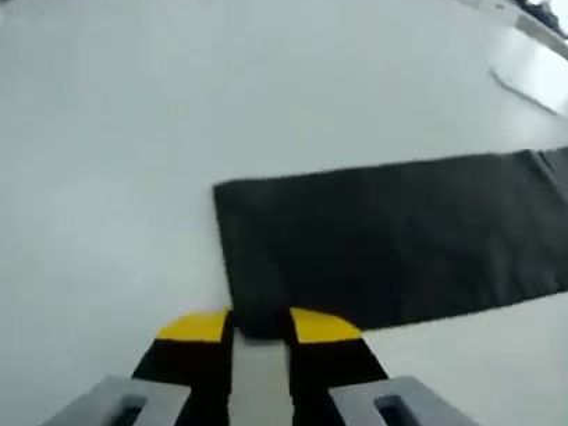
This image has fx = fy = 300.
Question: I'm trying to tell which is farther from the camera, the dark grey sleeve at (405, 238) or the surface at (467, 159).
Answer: The surface at (467, 159).

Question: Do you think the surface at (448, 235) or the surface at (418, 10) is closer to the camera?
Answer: The surface at (448, 235).

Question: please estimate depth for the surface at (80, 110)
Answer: 18.7 cm.

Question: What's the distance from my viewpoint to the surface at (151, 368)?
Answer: 6.9 cm.

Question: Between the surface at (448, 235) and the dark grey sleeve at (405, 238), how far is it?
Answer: 3.1 cm.

